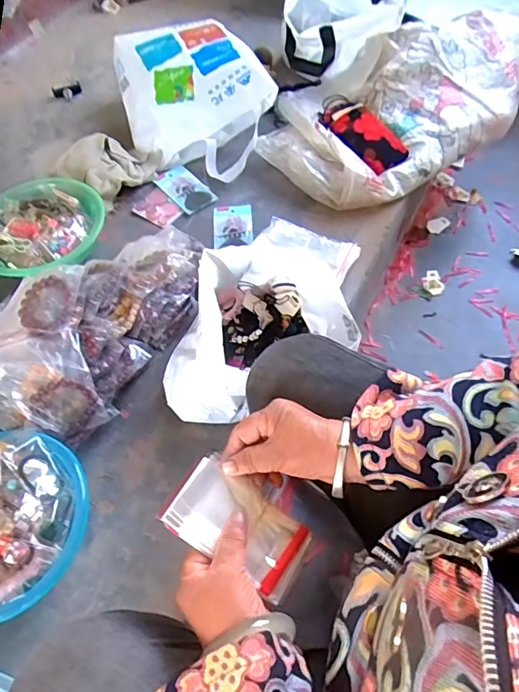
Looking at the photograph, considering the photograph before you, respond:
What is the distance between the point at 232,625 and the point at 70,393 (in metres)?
0.450

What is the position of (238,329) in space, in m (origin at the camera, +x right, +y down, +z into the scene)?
(-0.033, -0.026, 0.745)

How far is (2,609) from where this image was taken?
547 millimetres

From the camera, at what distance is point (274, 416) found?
0.411 metres

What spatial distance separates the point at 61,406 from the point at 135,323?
0.544 feet

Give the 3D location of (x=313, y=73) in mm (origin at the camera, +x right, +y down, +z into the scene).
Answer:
(134, -675, 1178)

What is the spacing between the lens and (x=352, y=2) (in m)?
1.207

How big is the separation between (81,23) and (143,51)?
0.617 meters

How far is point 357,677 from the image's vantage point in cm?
30.2

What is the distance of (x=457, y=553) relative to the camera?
0.670 feet

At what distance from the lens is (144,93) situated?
42.02 inches

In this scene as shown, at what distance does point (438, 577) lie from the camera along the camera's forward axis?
20.8 centimetres

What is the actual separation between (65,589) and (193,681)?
1.202ft

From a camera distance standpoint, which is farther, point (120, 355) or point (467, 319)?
point (467, 319)

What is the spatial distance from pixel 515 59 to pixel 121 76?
2.867 ft

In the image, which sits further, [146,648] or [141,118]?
[141,118]

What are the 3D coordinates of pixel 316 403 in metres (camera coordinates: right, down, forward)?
(0.055, 0.055, 0.462)

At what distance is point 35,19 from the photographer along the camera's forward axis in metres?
1.462

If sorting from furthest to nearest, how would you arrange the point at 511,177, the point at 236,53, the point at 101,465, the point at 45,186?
the point at 511,177
the point at 236,53
the point at 45,186
the point at 101,465

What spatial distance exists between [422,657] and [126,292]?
67.1 cm

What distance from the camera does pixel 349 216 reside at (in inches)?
37.31

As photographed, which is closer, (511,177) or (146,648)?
(146,648)

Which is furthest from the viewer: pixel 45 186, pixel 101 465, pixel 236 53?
pixel 236 53
